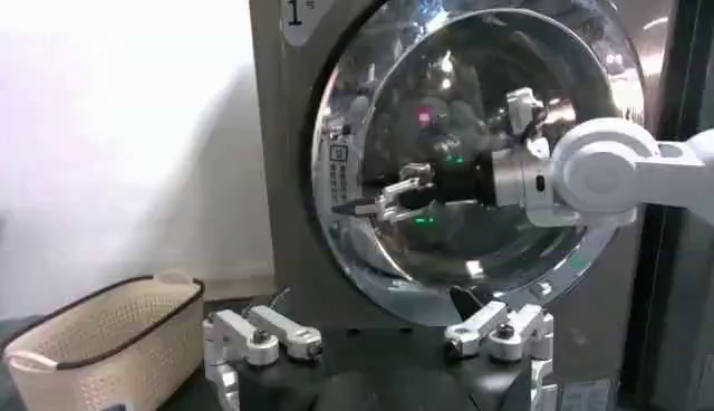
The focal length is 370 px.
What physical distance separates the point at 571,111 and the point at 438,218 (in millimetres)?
251

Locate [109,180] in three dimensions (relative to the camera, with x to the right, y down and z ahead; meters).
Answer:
(-0.824, -0.086, 1.231)

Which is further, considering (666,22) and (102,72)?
(102,72)

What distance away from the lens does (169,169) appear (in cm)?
124.4

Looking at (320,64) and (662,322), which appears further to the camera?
(662,322)

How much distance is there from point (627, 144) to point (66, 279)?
1.627 metres

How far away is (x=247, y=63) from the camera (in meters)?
1.196

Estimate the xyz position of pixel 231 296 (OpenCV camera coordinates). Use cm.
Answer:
(-44.9, 33.0, 134.1)

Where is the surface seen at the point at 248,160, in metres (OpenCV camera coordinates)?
(-0.365, -0.157, 1.263)

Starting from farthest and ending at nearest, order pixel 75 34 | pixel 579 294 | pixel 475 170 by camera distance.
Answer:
1. pixel 75 34
2. pixel 579 294
3. pixel 475 170

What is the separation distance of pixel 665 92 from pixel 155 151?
133.7 centimetres

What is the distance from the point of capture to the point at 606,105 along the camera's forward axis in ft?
1.703

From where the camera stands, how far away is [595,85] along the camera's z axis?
51.5cm

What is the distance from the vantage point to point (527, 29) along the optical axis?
1.616 ft

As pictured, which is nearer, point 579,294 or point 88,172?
point 579,294

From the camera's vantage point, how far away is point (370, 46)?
46.9cm

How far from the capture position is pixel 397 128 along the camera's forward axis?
532 millimetres

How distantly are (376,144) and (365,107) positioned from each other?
0.220 ft

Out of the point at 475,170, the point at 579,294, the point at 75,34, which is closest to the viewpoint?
the point at 475,170

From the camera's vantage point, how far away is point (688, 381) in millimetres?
749

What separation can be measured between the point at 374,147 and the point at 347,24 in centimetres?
16.9

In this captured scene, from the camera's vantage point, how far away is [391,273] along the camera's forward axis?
1.789 feet

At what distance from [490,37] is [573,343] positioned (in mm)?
578
